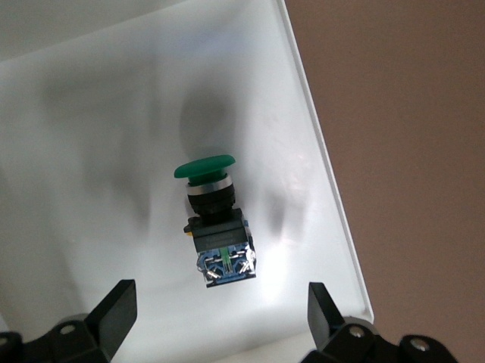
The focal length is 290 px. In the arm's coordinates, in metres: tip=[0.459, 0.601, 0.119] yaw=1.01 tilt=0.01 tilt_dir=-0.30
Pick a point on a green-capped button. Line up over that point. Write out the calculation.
Green-capped button: at (217, 218)
Going straight down, the gripper lands at: (226, 271)
Offset right in the picture ~ -0.006 m
Offset up in the picture ~ 0.034 m
Picture right, in the arm's axes = (cos(yaw), sin(yaw)) = (cos(1.01), sin(1.01)) = (0.532, 0.847)
Picture up, in the arm's axes = (-sin(yaw), cos(yaw)) = (-0.847, 0.532)
Move = offset right * picture right + offset up * picture up = -0.006 * (0.532, 0.847) + 0.034 * (-0.847, 0.532) = (-0.032, 0.013) m
Target = tip + move = (0.459, 0.601) + (-0.032, 0.013) = (0.427, 0.614) m
Length of the move = sqrt((-0.032)**2 + 0.013**2) = 0.035 m
Lined up before moving (within 0.02 m)? 0.035 >= 0.02, so no
